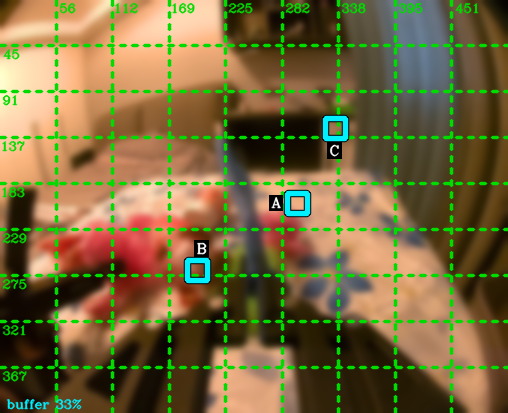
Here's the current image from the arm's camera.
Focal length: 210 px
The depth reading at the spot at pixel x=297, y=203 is 42.2 cm.
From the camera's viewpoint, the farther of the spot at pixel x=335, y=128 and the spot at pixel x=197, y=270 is the spot at pixel x=335, y=128.
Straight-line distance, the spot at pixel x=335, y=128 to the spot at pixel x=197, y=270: 129.0 cm.
